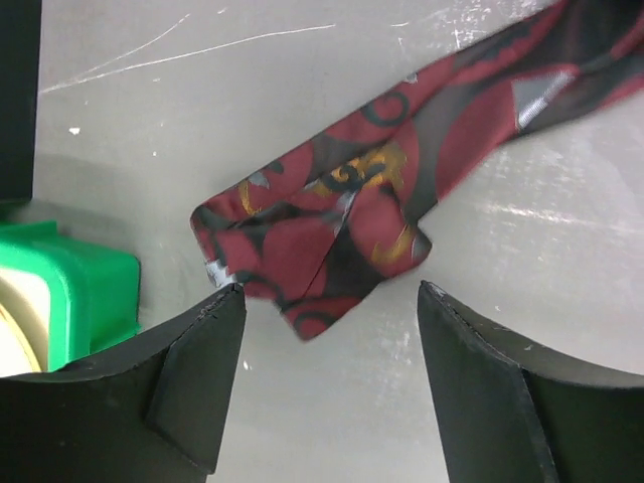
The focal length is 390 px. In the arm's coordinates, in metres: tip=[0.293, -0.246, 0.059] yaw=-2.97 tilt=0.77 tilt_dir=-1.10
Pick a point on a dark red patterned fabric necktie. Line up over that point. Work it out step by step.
Dark red patterned fabric necktie: pixel (318, 226)
Spot straight below the gripper: (352, 272)
Gap right in the image ≈ -0.015 m
Gap up in the image ≈ 0.021 m
Image right, in the arm's axes = (cos(yaw), sin(yaw)) = (cos(-2.97), sin(-2.97)) = (-0.985, -0.171)
Image up, in the arm's axes = (-sin(yaw), cos(yaw)) = (0.171, -0.985)
Move = gap right × image right + gap up × image up = -0.015 × (-0.985, -0.171) + 0.021 × (0.171, -0.985) = (0.018, -0.018) m
Goal = tip + move = (0.293, -0.246) + (0.018, -0.018) = (0.311, -0.264) m
Distance to move = √(0.018² + (-0.018)²) = 0.025 m
Lined up before the move (within 0.02 m)? 0.025 ≥ 0.02, so no
